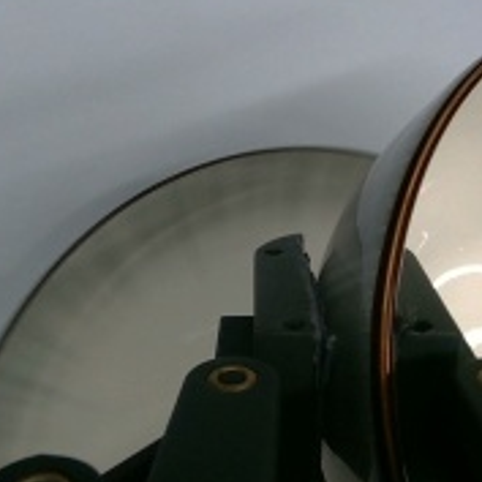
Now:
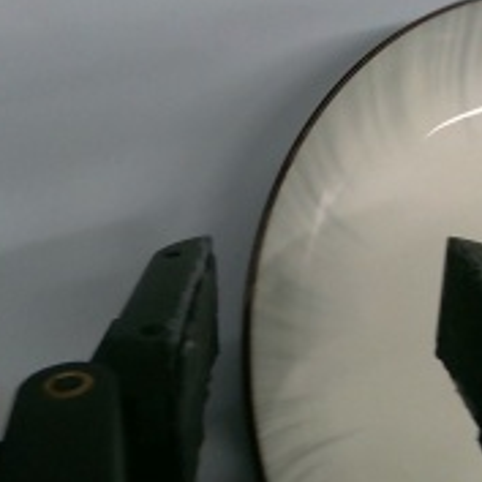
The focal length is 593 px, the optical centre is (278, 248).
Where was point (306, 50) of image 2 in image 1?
[60, 209]
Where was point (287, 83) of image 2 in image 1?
[41, 245]
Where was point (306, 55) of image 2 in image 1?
[61, 214]
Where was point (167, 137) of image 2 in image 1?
out of view
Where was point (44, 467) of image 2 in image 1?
on the gripper
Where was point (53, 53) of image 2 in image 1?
out of view
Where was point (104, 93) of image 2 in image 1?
out of view
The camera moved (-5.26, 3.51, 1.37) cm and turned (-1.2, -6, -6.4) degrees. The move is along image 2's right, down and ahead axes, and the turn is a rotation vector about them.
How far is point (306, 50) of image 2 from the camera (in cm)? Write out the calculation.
Match in image 1: (60, 209)
Lens distortion: small
Without the rotation = (60, 209) rotated by (1.2, 6, 6.4) degrees = (134, 178)
Disparity in x = 134 - 306 = -172 px
Pixels from centre = 134 - 278 = -144 px
Depth = (focal length * move right - pixels from centre * move ahead) / disparity = (593 * (-5.26) - (-144) * 1.37) / (-172) = (-3119.18 - (-197.28)) / (-172) = -2921.9 / (-172) = 17.0 cm
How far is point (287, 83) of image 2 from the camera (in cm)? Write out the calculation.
Match in image 1: (41, 245)
Lens distortion: small
Without the rotation = (41, 245) rotated by (1.2, 6, 6.4) degrees = (113, 211)
Disparity in x = 113 - 287 = -174 px
Pixels from centre = 113 - 278 = -165 px
Depth = (focal length * move right - pixels from centre * move ahead) / disparity = (593 * (-5.26) - (-165) * 1.37) / (-174) = (-3119.18 - (-226.05)) / (-174) = -2893.13 / (-174) = 16.6 cm
